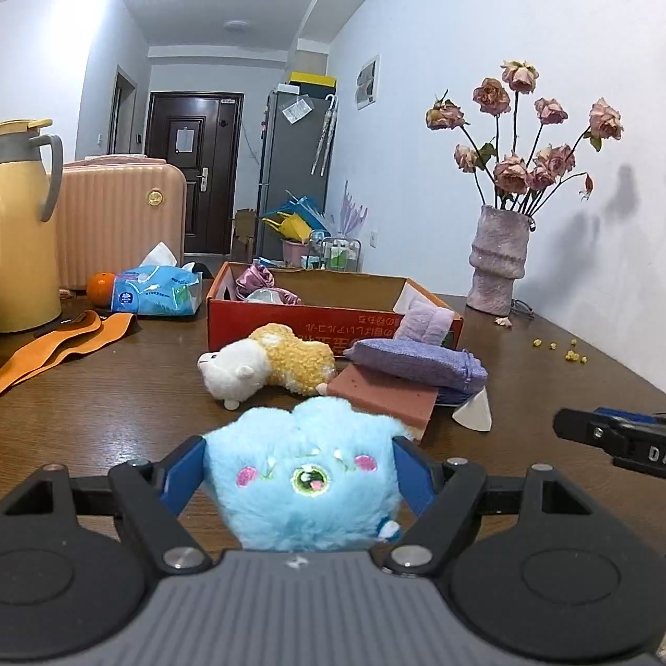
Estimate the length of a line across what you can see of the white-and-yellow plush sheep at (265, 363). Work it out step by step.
Physical span: about 13.1 cm
Edges: (202, 374), (332, 352)
Apparent span = sqrt((332 - 202)^2 + (374 - 352)^2) = 132 px
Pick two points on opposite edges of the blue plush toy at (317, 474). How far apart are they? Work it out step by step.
Physical span: about 6.7 cm
Edges: (205, 474), (396, 474)
Apparent span = 396 - 205 = 191 px
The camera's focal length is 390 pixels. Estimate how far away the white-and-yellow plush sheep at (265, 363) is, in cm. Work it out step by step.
Depth = focal length * physical span / apparent span = 390 * 13.1 / 132 = 38.7 cm
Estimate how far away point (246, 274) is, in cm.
62.5
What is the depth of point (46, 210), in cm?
43.5
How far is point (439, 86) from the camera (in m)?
1.307
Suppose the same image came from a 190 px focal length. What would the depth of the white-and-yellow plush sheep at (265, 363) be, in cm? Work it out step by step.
Depth = focal length * physical span / apparent span = 190 * 13.1 / 132 = 18.9 cm
